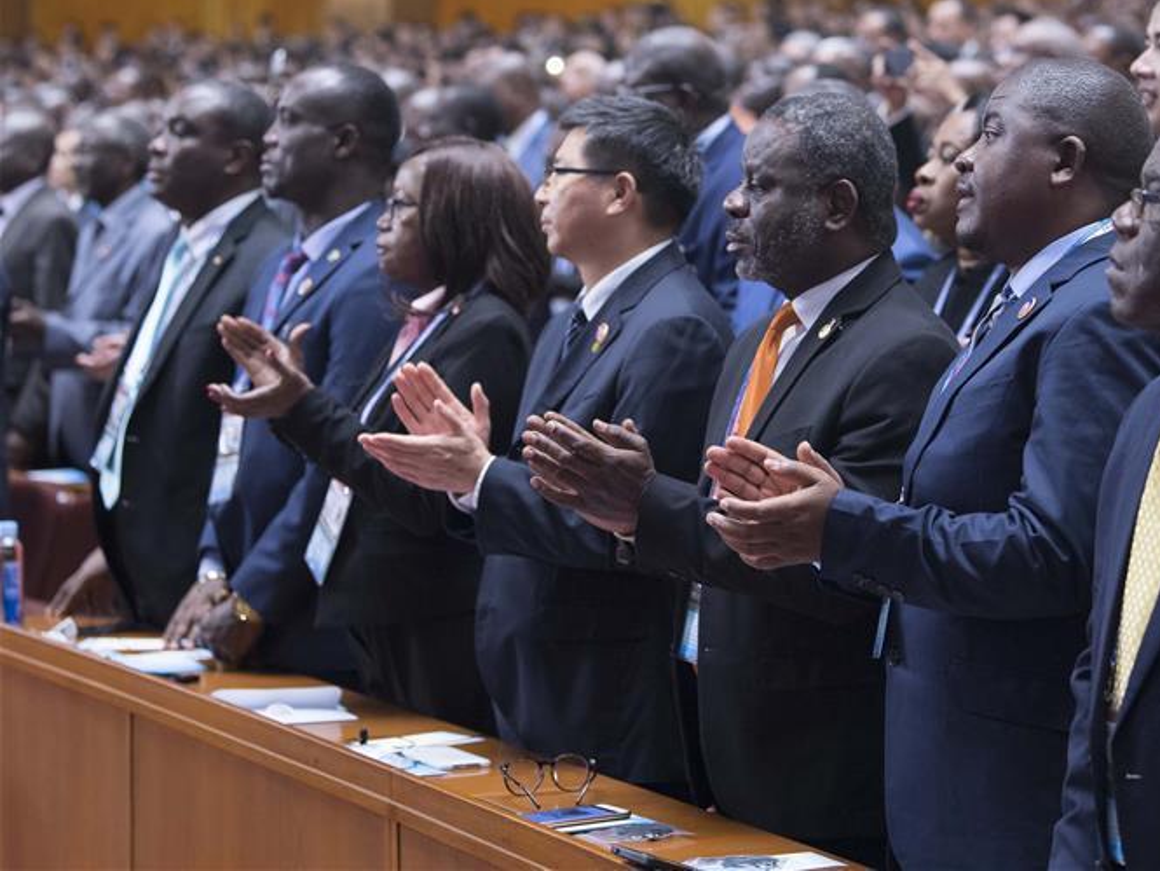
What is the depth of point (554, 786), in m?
6.848
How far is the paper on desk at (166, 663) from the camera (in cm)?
843.0
